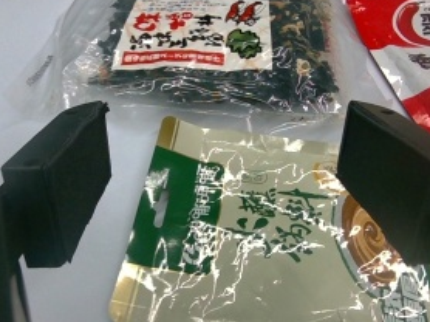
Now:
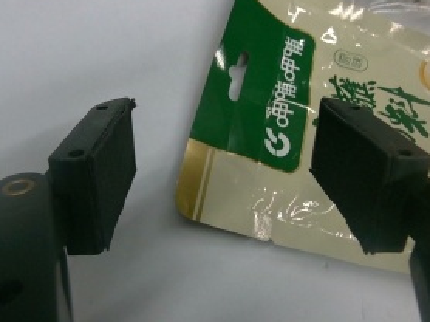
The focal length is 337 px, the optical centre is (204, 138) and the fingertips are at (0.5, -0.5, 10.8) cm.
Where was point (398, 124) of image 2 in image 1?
[296, 220]
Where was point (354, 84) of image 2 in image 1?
[258, 194]
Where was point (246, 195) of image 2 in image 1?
[168, 300]
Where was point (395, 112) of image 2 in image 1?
[294, 209]
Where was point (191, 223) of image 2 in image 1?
out of view
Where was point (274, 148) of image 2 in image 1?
[191, 258]
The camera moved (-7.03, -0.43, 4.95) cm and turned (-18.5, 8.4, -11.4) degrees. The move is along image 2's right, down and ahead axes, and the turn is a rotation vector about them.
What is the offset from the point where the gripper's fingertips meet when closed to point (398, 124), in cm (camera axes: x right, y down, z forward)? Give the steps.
Same point in image 1: (296, 220)
Lens distortion: small
Without the rotation = (296, 220) rotated by (18.5, -8.4, 11.4) degrees = (236, 120)
Shift in x = 236 - 398 = -162 px
Pixels from centre = 236 - 204 = 32 px
Depth = (focal length * move right - pixels from centre * move ahead) / shift = (337 * (-7.03) - 32 * 4.95) / (-162) = (-2369.11 - 158.4) / (-162) = -2527.51 / (-162) = 15.6 cm
Right of the camera = (x - centre x) * depth / focal length = (398 - 204) * 15.6 / 337 = 9.0 cm
Down from the camera = (y - centre y) * depth / focal length = (124 - 138) * 15.6 / 337 = -0.6 cm
Offset = (right, down, depth) - fingertips = (9.0, -0.6, 15.6) - (0.5, -0.5, 10.8) = (8.5, -0.1, 4.8) cm
Between the fingers? no
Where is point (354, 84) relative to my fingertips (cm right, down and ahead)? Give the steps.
Same point in image 1: (258, 194)
Lens distortion: small
Without the rotation = (258, 194) rotated by (18.5, -8.4, 11.4) degrees = (207, 89)
Shift in x = 207 - 354 = -147 px
Pixels from centre = 207 - 204 = 3 px
Depth = (focal length * move right - pixels from centre * move ahead) / shift = (337 * (-7.03) - 3 * 4.95) / (-147) = (-2369.11 - 14.85) / (-147) = -2383.96 / (-147) = 16.2 cm
Right of the camera = (x - centre x) * depth / focal length = (354 - 204) * 16.2 / 337 = 7.2 cm
Down from the camera = (y - centre y) * depth / focal length = (84 - 138) * 16.2 / 337 = -2.6 cm
Offset = (right, down, depth) - fingertips = (7.2, -2.6, 16.2) - (0.5, -0.5, 10.8) = (6.7, -2.1, 5.4) cm
Between the fingers? no
